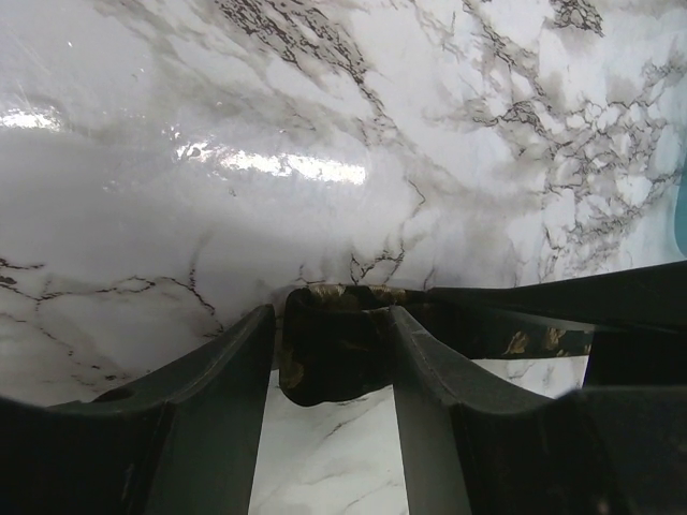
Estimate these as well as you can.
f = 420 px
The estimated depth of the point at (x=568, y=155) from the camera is 271 mm.
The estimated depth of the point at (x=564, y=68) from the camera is 250 mm.
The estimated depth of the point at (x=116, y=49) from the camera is 113 mm.
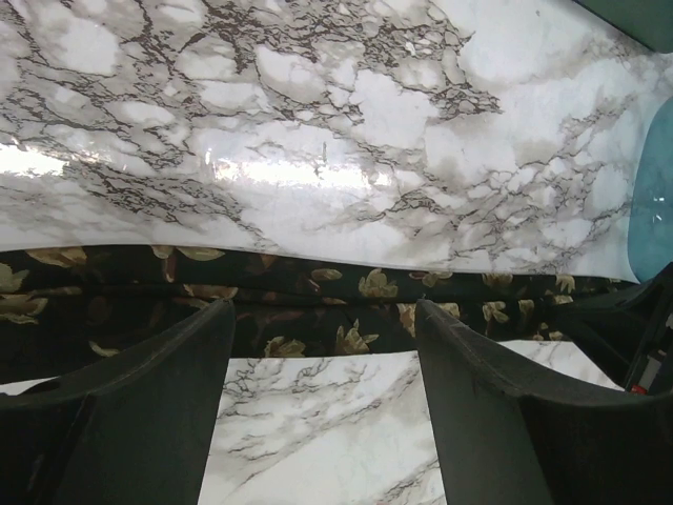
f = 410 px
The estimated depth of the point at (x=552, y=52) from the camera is 318 mm.
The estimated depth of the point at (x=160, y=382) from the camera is 91 mm.
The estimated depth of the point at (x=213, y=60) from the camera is 191 mm.
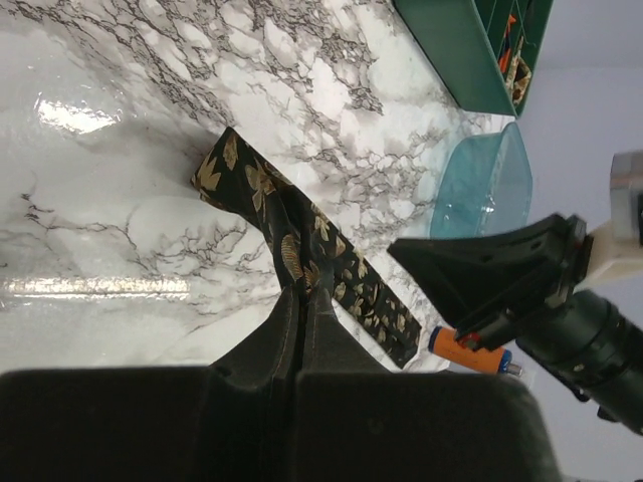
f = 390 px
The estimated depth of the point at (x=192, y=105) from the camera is 249 mm.
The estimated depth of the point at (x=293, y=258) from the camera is 159 mm.
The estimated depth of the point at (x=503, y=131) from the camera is 541 mm.
